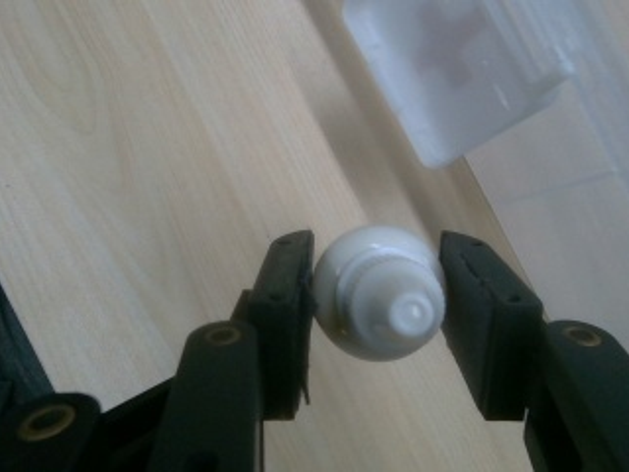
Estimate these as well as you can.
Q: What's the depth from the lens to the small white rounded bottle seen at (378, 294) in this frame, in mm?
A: ~80 mm
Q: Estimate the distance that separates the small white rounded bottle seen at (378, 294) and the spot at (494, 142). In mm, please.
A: ~158 mm
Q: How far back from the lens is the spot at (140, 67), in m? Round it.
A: ~0.20 m
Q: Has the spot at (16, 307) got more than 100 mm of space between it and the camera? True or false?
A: true
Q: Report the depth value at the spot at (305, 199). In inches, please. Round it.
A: ~8 in
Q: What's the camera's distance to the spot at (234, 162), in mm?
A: ~199 mm
